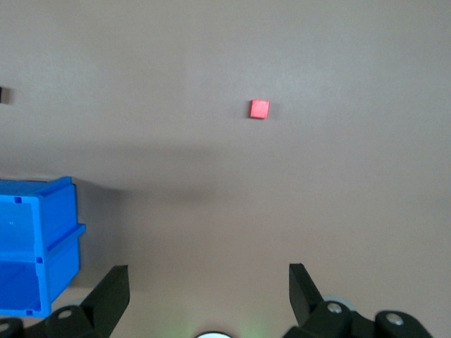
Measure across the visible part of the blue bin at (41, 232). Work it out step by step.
Actual size ≈ 26.0 cm
Opposite edges: (42, 182), (42, 316)
Apparent size = 316 - 182 = 134 px
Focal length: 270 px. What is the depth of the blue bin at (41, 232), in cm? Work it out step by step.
Distance = focal length * actual size / apparent size = 270 * 26.0 / 134 = 52.4 cm
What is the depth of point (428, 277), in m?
0.648
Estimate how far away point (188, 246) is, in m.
0.649
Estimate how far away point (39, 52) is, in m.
0.568
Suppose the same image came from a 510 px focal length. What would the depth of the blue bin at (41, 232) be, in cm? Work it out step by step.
Distance = focal length * actual size / apparent size = 510 * 26.0 / 134 = 99.0 cm
